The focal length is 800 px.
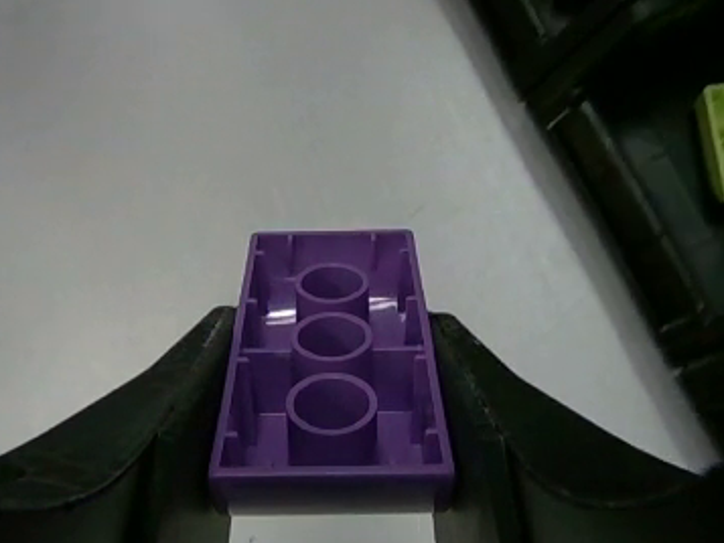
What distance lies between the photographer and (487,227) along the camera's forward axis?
1.142 ft

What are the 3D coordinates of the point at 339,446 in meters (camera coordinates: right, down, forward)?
(-0.003, 0.024, 0.111)

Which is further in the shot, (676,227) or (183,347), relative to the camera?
(676,227)

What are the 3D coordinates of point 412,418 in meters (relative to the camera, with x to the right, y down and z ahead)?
(0.007, 0.022, 0.122)

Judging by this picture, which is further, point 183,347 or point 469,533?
point 183,347

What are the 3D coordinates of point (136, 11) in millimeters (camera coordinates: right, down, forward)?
(-115, -133, 395)

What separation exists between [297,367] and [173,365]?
20 millimetres

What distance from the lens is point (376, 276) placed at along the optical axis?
15.2 centimetres

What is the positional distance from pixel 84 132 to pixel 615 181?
0.819ft

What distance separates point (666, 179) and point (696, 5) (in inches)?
3.12

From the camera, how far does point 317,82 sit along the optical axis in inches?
14.68

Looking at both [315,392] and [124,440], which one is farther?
[315,392]

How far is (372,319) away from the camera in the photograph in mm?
144

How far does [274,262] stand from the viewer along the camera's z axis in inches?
5.99

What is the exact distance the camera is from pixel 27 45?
15.80 inches

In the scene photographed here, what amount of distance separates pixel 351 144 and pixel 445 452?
0.27 m

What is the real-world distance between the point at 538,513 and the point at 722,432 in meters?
0.26

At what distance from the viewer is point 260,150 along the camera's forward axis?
0.37 meters

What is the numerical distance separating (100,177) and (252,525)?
0.580 feet

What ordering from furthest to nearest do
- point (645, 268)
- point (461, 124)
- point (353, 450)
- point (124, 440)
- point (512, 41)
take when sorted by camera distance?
point (461, 124)
point (512, 41)
point (645, 268)
point (353, 450)
point (124, 440)

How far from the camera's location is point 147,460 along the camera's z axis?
0.264ft

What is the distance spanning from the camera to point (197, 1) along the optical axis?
15.37 inches

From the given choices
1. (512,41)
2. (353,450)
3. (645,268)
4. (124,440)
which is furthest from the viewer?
(512,41)
